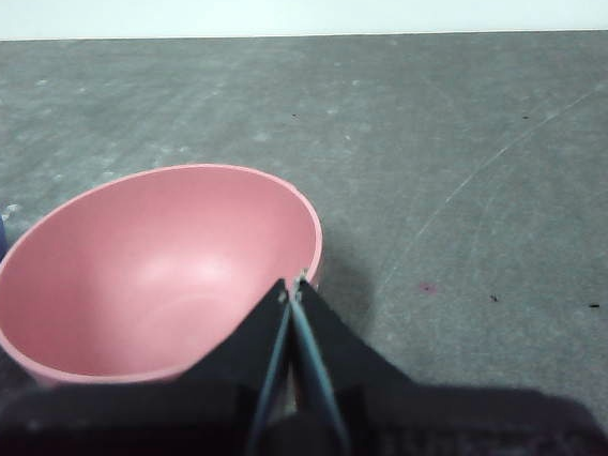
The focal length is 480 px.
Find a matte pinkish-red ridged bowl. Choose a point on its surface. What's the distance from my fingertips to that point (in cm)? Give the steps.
Where the fingertips would meet: pixel (295, 313), depth ≈ 12.3 cm
Matte pinkish-red ridged bowl: pixel (143, 271), depth ≈ 29.0 cm
Ahead = object depth − fingertip depth = 29.0 − 12.3 = 16.7 cm
Right of the fingertips ≈ -8.9 cm
Down from the fingertips ≈ 1.5 cm
Distance = √(ahead² + right² + down²) = √(16.7² + (-8.9)² + 1.5²) = 19.0 cm
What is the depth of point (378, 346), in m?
0.260
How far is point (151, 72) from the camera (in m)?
0.657
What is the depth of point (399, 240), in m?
0.329
